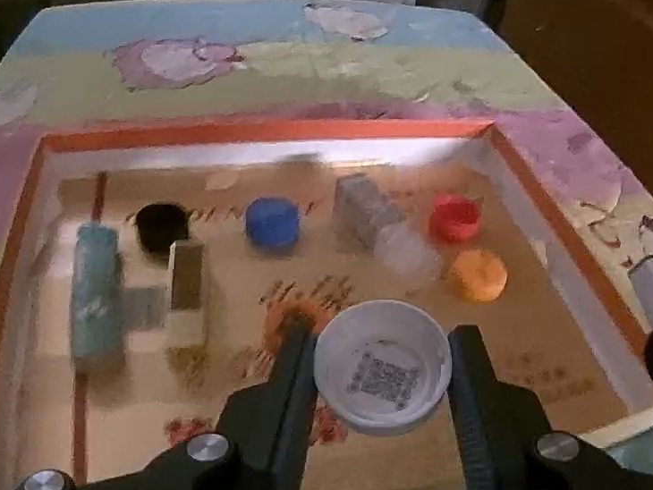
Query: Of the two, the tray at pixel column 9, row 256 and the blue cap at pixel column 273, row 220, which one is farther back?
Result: The blue cap, I'd say.
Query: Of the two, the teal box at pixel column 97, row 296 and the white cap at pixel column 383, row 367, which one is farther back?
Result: The teal box, I'd say.
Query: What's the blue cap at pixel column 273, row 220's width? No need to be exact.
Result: Looks like 3 centimetres.
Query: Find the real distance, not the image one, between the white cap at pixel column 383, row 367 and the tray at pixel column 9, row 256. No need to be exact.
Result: That's roughly 21 centimetres.
